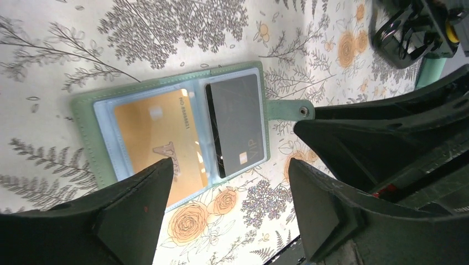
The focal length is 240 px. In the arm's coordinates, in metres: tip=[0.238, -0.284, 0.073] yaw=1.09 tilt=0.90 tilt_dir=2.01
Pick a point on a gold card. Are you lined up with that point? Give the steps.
Gold card: pixel (155, 118)
Spot straight below the gripper: (192, 148)
Offset right in the image ≈ -0.029 m
Offset up in the image ≈ 0.025 m
Image right, in the arm's axes = (cos(yaw), sin(yaw)) = (cos(1.09), sin(1.09)) = (0.462, 0.887)
Image up, in the arm's axes = (-sin(yaw), cos(yaw)) = (-0.887, 0.462)
Move = offset right × image right + offset up × image up = -0.029 × (0.462, 0.887) + 0.025 × (-0.887, 0.462) = (-0.036, -0.014) m
New position = tip + move = (0.238, -0.284) + (-0.036, -0.014) = (0.202, -0.298) m
Distance to move = √((-0.036)² + (-0.014)²) = 0.039 m
Lined up (within 0.02 m)? 0.039 ≥ 0.02, so no
